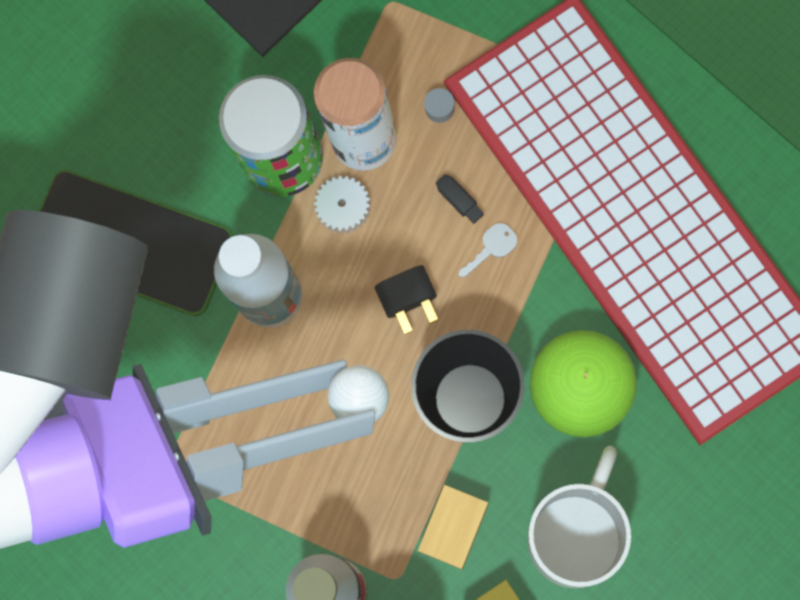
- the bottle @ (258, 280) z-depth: 1.22 m
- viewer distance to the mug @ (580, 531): 1.29 m
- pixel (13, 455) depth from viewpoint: 0.96 m
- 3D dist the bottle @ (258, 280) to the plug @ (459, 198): 0.20 m
